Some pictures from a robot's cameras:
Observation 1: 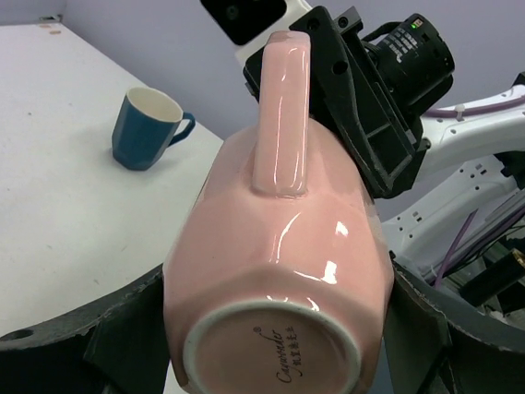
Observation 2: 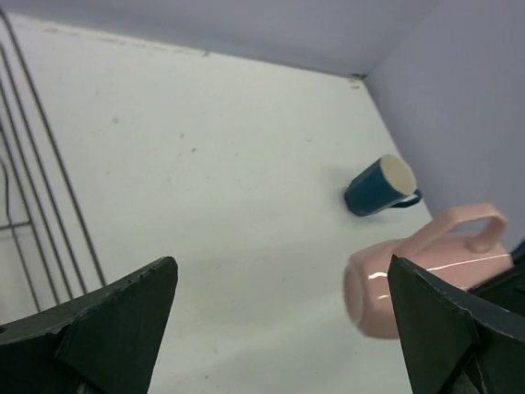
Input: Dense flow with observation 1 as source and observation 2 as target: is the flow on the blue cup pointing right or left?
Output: right
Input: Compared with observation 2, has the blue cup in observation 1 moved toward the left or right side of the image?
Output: left
